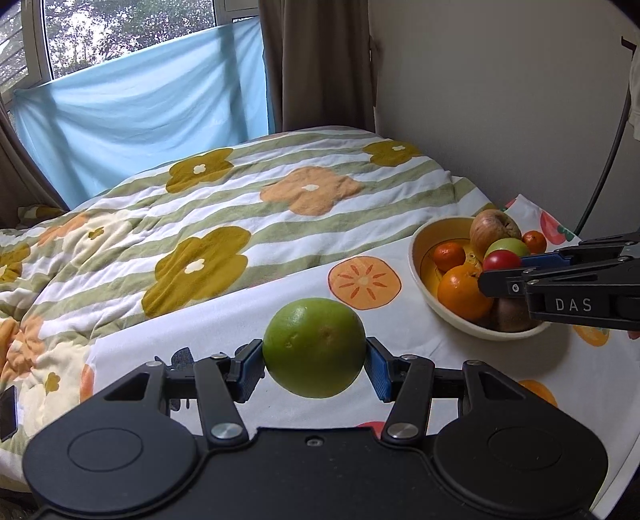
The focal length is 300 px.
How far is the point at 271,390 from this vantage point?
25.1cm

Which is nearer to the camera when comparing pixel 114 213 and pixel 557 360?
pixel 557 360

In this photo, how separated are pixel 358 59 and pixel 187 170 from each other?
953mm

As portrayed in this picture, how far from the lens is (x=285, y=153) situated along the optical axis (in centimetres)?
101.4

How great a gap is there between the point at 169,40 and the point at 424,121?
3.972ft

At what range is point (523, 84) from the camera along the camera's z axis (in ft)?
1.940

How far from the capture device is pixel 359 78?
1.219 m

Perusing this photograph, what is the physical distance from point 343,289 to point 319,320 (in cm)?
21.2

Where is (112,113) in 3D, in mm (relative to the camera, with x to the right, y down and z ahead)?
(-942, -767, 992)

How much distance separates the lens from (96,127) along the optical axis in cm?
98.9

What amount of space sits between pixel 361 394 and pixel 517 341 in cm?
18.1

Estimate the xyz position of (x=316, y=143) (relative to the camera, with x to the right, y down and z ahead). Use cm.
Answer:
(0.7, -51.4, 106.9)

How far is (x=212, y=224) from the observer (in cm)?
74.5

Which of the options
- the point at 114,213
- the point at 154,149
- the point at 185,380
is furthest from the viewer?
the point at 154,149

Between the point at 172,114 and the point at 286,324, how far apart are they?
1.460 meters

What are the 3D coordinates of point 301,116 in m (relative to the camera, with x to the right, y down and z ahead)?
(-0.067, -0.778, 1.294)

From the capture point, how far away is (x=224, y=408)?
7.1 cm

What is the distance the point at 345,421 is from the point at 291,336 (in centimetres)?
14.7

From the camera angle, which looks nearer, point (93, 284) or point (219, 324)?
point (219, 324)

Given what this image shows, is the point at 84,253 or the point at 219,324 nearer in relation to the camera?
the point at 219,324

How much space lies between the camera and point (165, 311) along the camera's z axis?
56.1 centimetres

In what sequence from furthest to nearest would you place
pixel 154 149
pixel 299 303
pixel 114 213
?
1. pixel 154 149
2. pixel 114 213
3. pixel 299 303

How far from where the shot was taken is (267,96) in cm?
126.4
